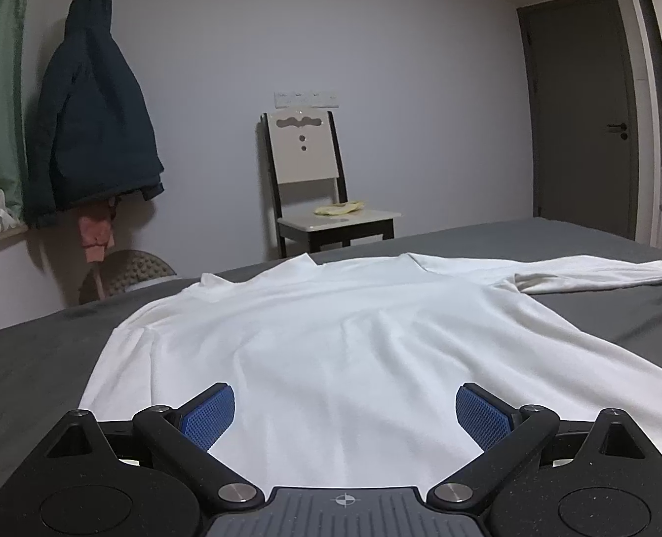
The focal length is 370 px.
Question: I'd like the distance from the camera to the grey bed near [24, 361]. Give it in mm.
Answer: Approximately 316 millimeters.

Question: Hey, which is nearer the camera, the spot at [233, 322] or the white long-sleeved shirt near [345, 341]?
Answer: The white long-sleeved shirt near [345, 341].

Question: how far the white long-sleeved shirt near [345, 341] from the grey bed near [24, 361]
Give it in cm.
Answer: Approximately 37.3 centimeters.

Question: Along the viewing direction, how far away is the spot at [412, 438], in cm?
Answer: Approximately 19.9 centimeters.

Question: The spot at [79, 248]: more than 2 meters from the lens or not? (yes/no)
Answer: No.

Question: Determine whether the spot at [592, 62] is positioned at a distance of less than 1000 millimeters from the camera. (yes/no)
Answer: No.

